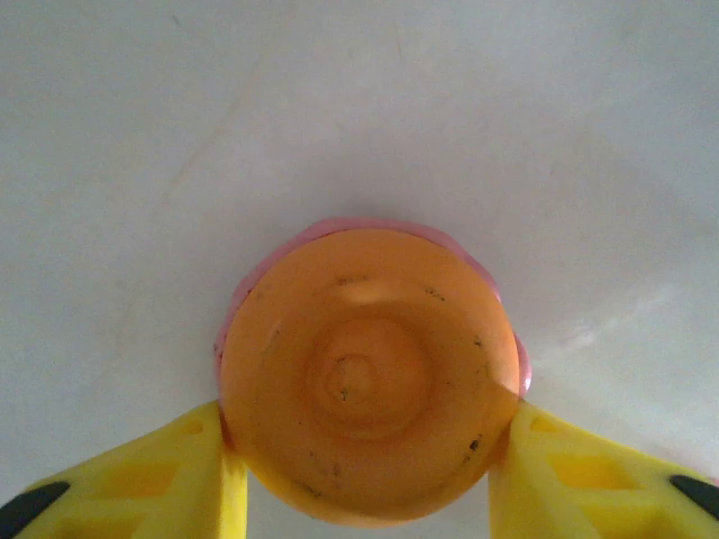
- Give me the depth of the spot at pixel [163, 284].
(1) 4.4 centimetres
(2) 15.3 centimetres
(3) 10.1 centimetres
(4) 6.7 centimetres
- 3
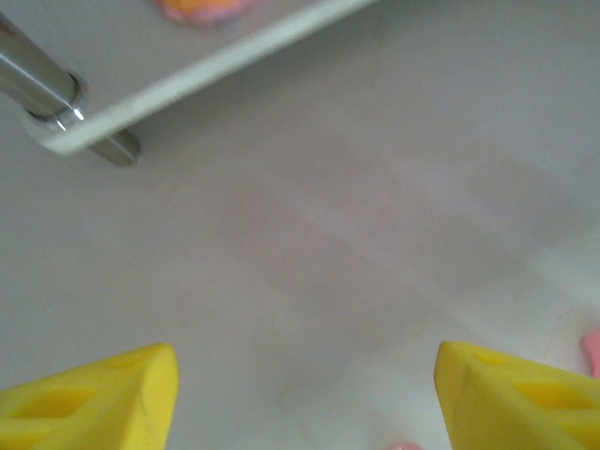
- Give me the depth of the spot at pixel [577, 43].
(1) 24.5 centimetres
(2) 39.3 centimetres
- 1
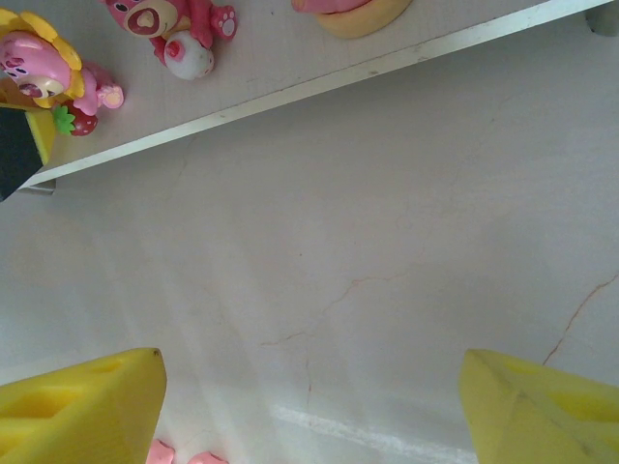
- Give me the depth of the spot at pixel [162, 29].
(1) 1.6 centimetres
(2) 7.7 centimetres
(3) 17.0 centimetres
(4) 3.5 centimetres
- 3
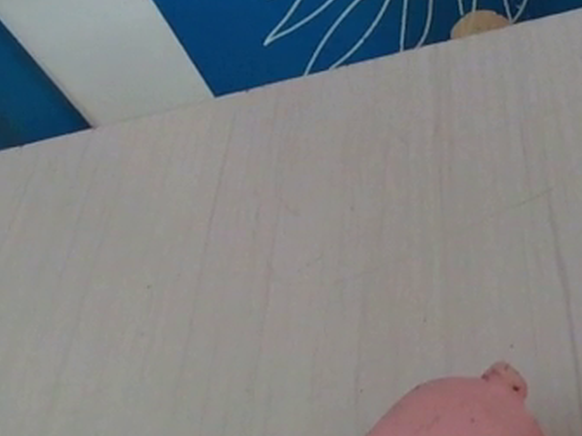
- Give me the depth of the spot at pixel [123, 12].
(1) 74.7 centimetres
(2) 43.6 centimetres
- 2
